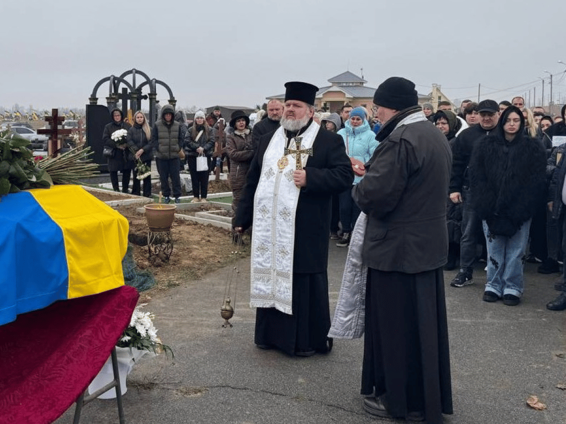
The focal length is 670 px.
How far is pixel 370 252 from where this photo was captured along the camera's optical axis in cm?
414

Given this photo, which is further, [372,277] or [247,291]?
[247,291]

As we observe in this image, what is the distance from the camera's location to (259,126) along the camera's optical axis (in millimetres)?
8022

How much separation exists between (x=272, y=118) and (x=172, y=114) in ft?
18.0

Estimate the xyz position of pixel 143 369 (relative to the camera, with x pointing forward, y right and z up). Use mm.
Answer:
(4836, -1007, -1138)

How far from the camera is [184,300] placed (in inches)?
265

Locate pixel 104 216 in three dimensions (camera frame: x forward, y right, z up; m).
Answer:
(3.82, -1.02, -0.02)

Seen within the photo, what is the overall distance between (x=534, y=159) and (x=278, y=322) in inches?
126

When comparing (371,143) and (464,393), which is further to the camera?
(371,143)

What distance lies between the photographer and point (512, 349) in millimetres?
5418

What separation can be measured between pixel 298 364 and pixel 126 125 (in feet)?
34.6

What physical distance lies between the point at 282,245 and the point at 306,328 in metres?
0.66

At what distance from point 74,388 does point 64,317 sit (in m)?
0.63

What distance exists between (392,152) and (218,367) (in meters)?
2.08

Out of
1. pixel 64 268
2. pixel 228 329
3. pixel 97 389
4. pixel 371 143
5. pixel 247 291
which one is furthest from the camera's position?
pixel 371 143

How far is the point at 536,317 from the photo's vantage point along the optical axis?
6307mm

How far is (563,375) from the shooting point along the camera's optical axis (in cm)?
488

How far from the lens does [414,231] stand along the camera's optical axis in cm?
402

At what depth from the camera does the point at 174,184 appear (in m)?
13.0

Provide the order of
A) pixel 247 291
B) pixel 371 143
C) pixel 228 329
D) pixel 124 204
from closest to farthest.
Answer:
pixel 228 329 < pixel 247 291 < pixel 371 143 < pixel 124 204

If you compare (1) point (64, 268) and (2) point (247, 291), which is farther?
(2) point (247, 291)

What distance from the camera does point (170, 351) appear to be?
5149mm

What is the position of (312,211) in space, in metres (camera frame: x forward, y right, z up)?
(5.19, 0.23, 0.01)
